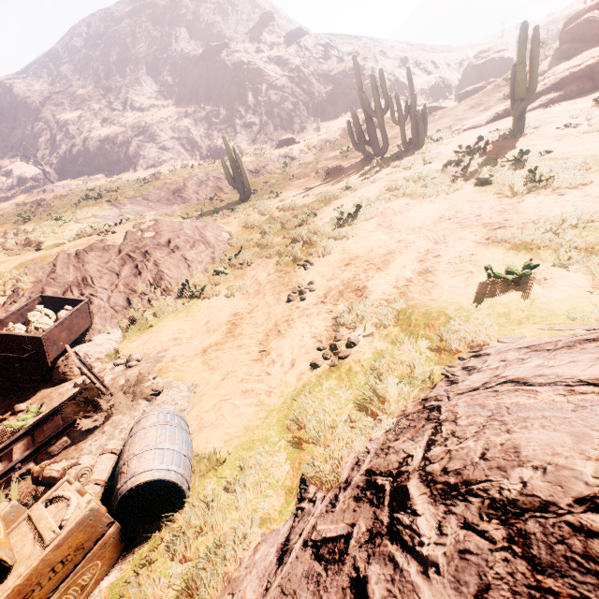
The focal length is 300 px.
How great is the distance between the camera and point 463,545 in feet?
2.82

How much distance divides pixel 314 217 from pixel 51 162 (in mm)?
61054

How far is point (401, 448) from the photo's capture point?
1.87 metres

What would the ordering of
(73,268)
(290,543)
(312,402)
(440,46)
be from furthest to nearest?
(440,46) → (73,268) → (312,402) → (290,543)

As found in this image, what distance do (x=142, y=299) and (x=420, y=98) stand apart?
47.5m

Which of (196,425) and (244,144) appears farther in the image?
(244,144)

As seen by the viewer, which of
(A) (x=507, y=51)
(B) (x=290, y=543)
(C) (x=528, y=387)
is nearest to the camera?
(C) (x=528, y=387)

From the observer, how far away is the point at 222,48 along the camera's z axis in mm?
54438

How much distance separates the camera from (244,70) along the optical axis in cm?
4966

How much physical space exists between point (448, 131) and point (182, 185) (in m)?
20.4

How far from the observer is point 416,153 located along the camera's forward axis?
15758mm

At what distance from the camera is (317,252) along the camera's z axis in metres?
8.12

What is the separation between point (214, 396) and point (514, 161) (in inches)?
419

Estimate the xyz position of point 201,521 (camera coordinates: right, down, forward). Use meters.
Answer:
(-0.82, 1.87, 2.52)

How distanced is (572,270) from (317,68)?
56809 mm

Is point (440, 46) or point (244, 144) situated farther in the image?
point (440, 46)

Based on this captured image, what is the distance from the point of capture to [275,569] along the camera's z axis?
1.46m

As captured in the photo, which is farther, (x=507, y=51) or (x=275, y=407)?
(x=507, y=51)

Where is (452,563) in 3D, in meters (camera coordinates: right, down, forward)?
(0.42, 0.73, 0.83)

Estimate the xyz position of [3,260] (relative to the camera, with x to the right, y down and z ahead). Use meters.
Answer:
(-9.78, -1.28, 9.89)

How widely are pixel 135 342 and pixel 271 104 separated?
49.9 meters

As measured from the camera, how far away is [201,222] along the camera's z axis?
1337 cm

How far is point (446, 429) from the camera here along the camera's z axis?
1695 millimetres
